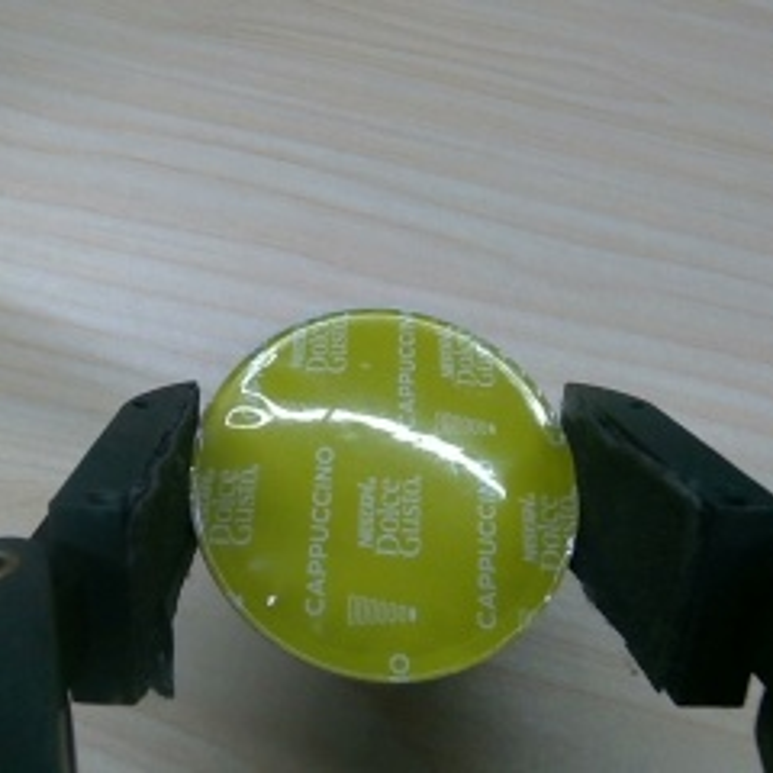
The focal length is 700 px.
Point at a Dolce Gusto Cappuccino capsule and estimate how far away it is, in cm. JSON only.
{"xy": [388, 504], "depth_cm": 8.3}
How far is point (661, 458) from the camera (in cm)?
7.5
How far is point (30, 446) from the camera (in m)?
0.15
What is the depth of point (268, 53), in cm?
20.3
